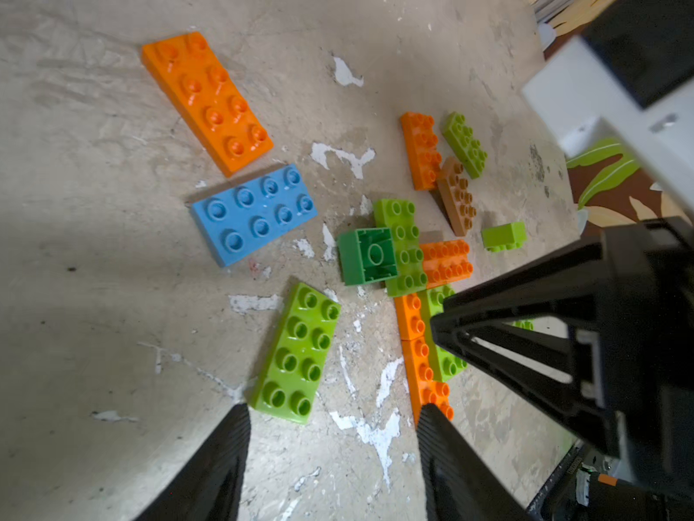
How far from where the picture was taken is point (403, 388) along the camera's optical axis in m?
0.216

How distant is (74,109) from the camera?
0.385ft

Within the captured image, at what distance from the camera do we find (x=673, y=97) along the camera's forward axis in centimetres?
8.6

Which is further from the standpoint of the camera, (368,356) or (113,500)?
(368,356)

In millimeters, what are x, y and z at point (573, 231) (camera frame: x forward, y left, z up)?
(534, -403, 50)

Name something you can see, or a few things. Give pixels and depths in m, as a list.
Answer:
- brick (297, 354): 0.155 m

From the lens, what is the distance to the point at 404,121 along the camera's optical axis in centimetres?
25.5

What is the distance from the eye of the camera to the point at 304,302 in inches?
6.19

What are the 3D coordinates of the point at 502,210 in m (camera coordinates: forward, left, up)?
(0.363, -0.190, 0.058)

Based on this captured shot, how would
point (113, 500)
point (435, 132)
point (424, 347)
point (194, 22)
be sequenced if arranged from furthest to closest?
point (435, 132)
point (424, 347)
point (194, 22)
point (113, 500)

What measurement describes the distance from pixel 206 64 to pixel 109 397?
14.9cm

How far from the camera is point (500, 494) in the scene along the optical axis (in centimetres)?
6.2

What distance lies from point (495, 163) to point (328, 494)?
1.206 ft

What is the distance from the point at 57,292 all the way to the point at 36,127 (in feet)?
0.201

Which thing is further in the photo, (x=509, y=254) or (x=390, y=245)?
(x=509, y=254)

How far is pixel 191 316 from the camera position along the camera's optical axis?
0.442 ft

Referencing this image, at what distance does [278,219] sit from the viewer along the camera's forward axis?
0.156 meters

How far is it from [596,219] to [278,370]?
2.321 ft
